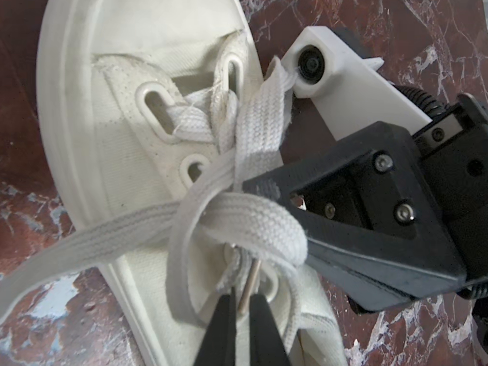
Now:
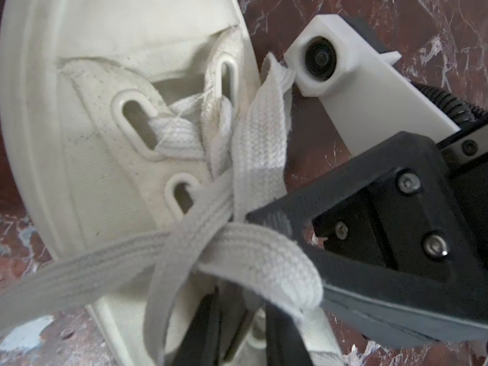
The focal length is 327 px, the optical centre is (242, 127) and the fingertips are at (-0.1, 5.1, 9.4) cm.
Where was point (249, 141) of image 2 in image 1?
[251, 123]
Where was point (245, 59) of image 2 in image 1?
[250, 60]
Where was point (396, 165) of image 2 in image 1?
[372, 148]
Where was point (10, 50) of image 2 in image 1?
[50, 49]
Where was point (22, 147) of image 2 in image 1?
[60, 131]
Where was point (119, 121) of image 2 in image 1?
[142, 108]
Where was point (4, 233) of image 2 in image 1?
[37, 211]
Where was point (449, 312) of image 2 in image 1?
[413, 263]
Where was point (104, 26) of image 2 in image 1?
[131, 28]
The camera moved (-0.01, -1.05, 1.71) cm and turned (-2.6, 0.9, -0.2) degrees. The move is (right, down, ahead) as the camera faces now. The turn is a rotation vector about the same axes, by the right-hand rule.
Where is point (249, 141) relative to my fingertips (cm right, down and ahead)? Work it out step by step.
Same point in image 1: (251, 123)
Lens distortion: small
Corrected for the turn = (251, 123) rotated by (2.6, -0.9, 0.2) degrees = (246, 108)
Parallax in y = 108 - 141 = -33 px
Pixels from centre = 108 - 127 = -19 px
Depth = (focal length * move down - pixels from centre * move ahead) / parallax = (327 * (-1.05) - (-19) * 1.71) / (-33) = (-343.35 - (-32.49)) / (-33) = -310.86 / (-33) = 9.4 cm
Right of the camera = (x - centre x) * depth / focal length = (249 - 242) * 9.4 / 327 = 0.2 cm
Down from the camera = (y - centre y) * depth / focal length = (141 - 127) * 9.4 / 327 = 0.4 cm
Offset = (right, down, depth) - fingertips = (0.2, 0.4, 9.4) - (-0.1, 5.1, 9.4) = (0.3, -4.7, 0.0) cm
Between the fingers? no
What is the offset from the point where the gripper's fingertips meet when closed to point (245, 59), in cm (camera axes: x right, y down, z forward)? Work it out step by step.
Same point in image 1: (250, 60)
Lens distortion: small
Corrected for the turn = (250, 60) rotated by (2.6, -0.9, 0.2) degrees = (245, 44)
Parallax in y = 44 - 59 = -15 px
Pixels from centre = 44 - 127 = -83 px
Depth = (focal length * move down - pixels from centre * move ahead) / parallax = (327 * (-1.05) - (-83) * 1.71) / (-15) = (-343.35 - (-141.93)) / (-15) = -201.42 / (-15) = 13.4 cm
Right of the camera: about 0.1 cm
Down from the camera: about -2.6 cm
Offset = (right, down, depth) - fingertips = (0.1, -2.6, 13.4) - (-0.1, 5.1, 9.4) = (0.2, -7.7, 4.0) cm
Between the fingers? no
